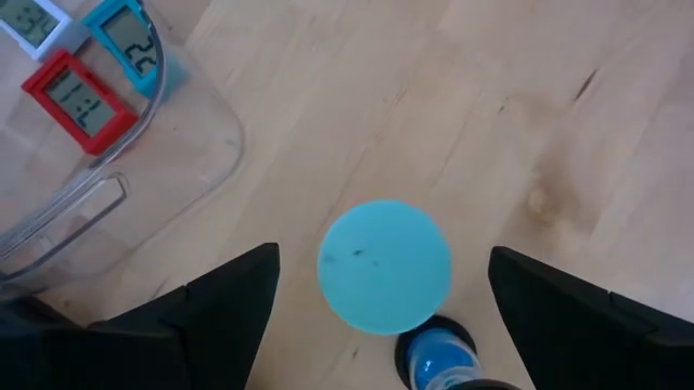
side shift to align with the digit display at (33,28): 21.0 centimetres to the left
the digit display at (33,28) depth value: 21.9 centimetres
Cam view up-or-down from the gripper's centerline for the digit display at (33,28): Up
